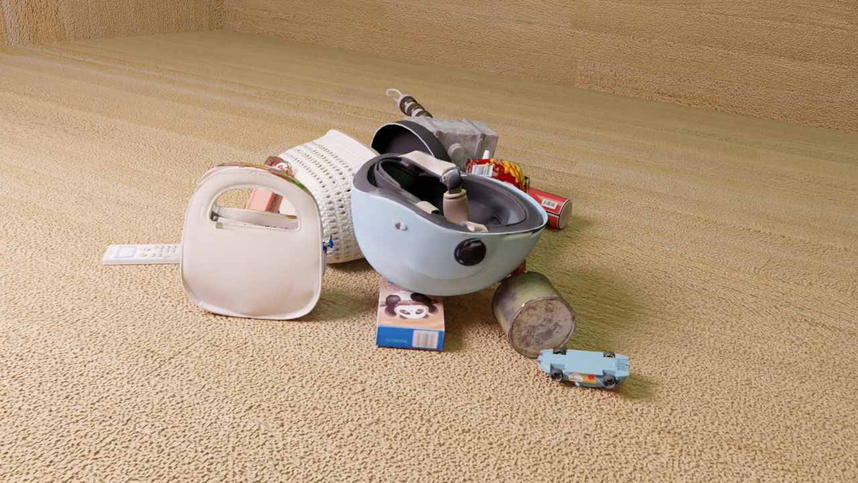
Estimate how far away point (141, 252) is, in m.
0.928
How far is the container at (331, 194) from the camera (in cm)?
100.2
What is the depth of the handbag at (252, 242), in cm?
81.1
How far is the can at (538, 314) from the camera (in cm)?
80.4
